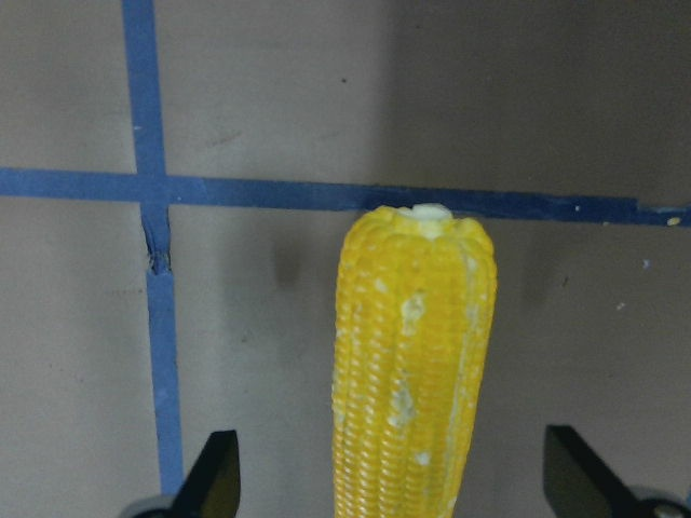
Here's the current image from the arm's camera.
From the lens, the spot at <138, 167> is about 0.164 meters away.
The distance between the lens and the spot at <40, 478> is 0.202 meters.
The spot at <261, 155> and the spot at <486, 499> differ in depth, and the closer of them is the spot at <261, 155>.
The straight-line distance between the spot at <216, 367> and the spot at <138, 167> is 0.077 meters.
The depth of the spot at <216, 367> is 0.188 meters.
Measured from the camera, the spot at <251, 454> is 0.202 meters away.
